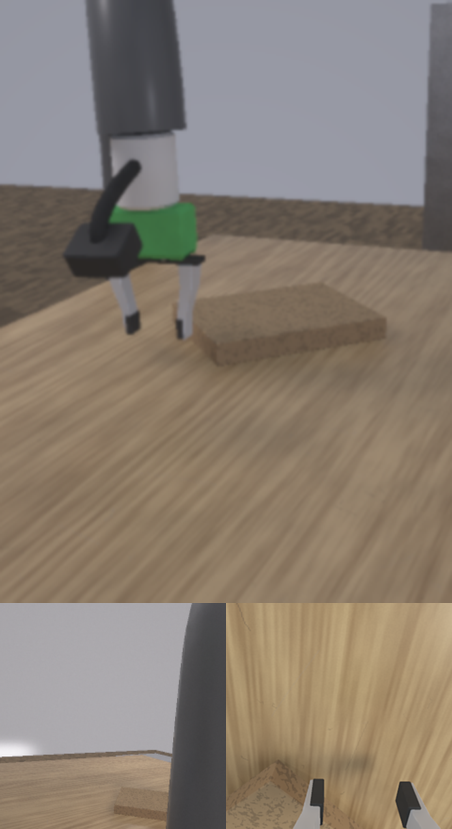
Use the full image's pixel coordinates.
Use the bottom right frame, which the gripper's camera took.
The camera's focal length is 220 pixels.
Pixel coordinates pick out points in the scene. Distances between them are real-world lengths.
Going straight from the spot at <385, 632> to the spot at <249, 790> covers 5 inches.
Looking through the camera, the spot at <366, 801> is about 7 inches away.
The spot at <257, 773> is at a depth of 6 inches.
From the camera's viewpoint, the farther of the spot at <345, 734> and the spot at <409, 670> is the spot at <345, 734>.
